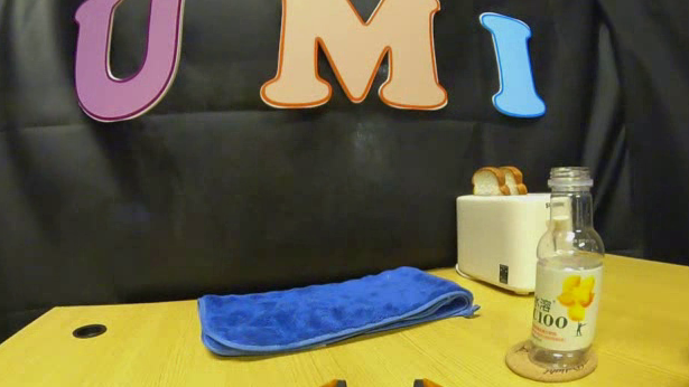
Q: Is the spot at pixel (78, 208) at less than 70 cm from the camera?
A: yes
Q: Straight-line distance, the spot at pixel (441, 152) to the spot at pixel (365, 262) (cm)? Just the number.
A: 27.0
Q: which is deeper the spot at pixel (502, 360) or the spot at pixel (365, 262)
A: spot at pixel (365, 262)
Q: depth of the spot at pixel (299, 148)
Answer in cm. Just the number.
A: 58.8
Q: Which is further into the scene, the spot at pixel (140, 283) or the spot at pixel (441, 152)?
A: spot at pixel (441, 152)
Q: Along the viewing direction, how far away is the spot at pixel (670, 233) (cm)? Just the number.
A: 55.4
